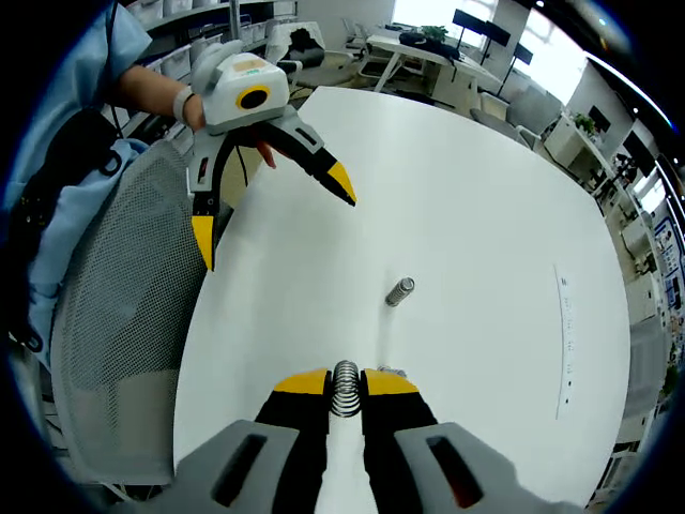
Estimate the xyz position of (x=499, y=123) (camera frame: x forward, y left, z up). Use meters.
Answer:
(1.214, -1.207, 1.107)

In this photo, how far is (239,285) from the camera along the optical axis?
250 mm

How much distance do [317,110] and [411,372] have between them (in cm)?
52.8

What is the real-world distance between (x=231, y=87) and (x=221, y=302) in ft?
0.748

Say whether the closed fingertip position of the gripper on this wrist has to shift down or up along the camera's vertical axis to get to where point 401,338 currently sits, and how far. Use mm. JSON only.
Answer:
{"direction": "down", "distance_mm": 24}

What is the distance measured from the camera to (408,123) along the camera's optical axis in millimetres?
428

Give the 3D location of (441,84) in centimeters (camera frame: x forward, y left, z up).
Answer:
(173.3, -105.0, 198.9)

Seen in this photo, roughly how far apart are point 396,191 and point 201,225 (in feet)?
0.898

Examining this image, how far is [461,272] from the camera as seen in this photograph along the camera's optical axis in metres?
0.281

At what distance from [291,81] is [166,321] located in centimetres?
179.7

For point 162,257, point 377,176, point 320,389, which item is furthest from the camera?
point 377,176

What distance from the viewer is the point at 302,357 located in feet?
0.735

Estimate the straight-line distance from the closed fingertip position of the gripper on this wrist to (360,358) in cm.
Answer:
11.1

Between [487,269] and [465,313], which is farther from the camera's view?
[487,269]

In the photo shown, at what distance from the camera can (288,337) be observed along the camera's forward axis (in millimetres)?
231

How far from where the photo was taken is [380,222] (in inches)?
11.90

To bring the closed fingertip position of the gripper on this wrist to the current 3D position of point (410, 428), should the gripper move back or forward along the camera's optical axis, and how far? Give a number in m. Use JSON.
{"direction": "back", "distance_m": 0.069}

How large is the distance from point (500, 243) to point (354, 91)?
0.531 meters

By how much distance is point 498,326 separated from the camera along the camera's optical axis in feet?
0.825

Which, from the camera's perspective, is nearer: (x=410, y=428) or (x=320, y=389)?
(x=410, y=428)

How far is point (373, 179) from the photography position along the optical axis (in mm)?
336

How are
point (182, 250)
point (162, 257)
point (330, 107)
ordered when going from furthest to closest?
point (330, 107), point (182, 250), point (162, 257)

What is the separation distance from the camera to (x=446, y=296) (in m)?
0.265

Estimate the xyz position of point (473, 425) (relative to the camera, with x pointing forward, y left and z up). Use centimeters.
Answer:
(19.4, -16.0, -20.5)

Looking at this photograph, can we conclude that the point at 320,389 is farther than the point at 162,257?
No

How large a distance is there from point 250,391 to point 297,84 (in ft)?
6.116

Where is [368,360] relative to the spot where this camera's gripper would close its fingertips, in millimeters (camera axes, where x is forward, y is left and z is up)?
(103, -20, -44)
